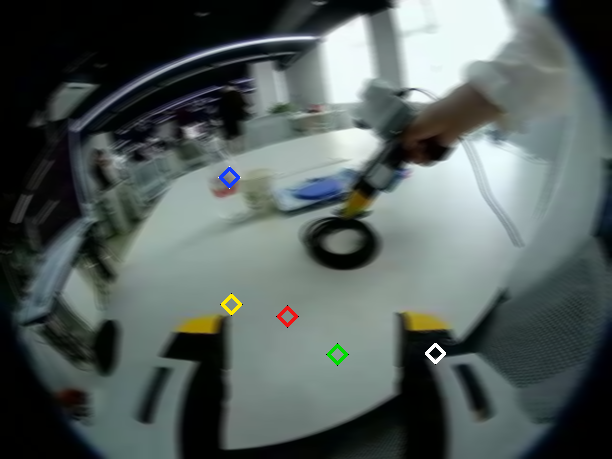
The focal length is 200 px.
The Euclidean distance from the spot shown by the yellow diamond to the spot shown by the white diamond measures 23.6 cm.
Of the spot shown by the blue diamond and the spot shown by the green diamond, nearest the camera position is the spot shown by the green diamond.
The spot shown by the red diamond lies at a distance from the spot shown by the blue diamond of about 27.2 cm.
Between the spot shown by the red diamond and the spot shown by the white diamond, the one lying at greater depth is the spot shown by the red diamond.
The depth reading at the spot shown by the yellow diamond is 23.3 cm.
